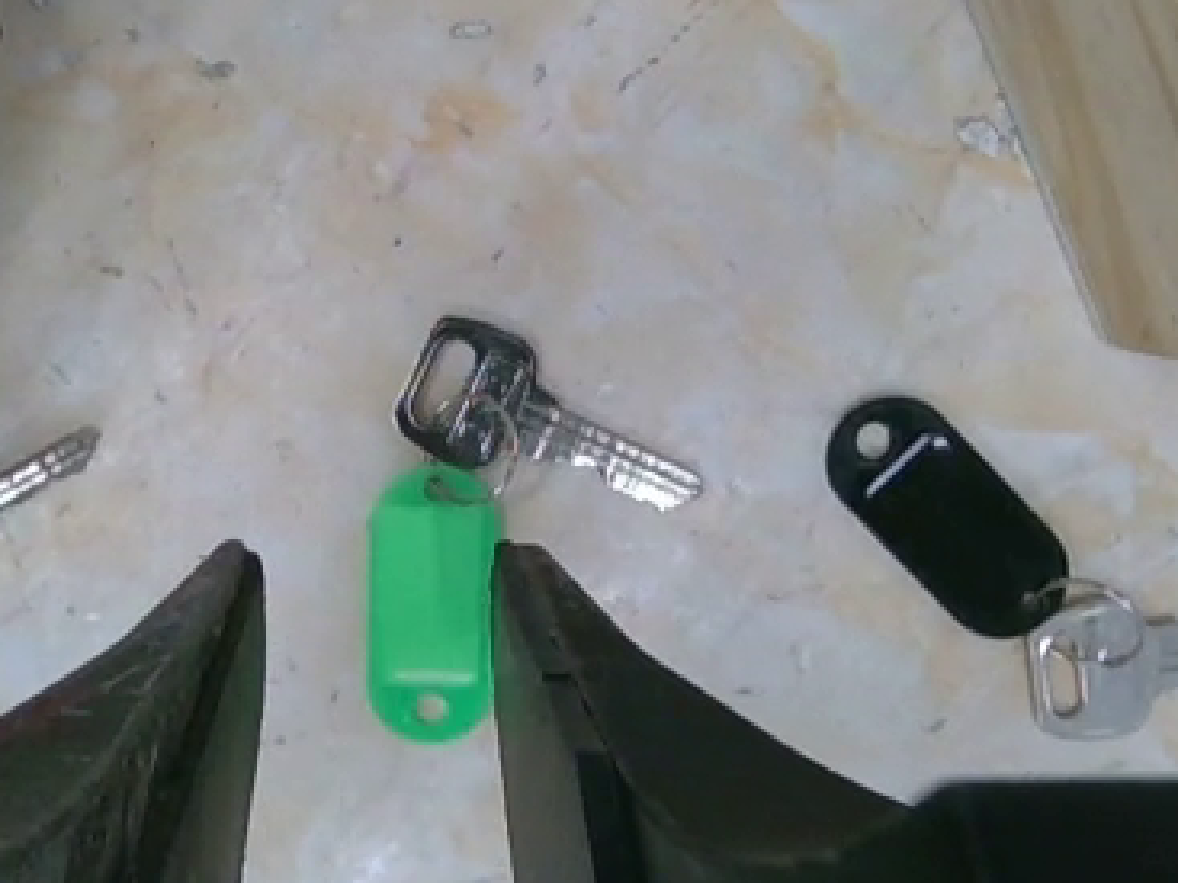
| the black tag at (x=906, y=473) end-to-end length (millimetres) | 49 |
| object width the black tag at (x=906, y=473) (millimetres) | 21 |
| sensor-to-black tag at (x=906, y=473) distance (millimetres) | 211 |
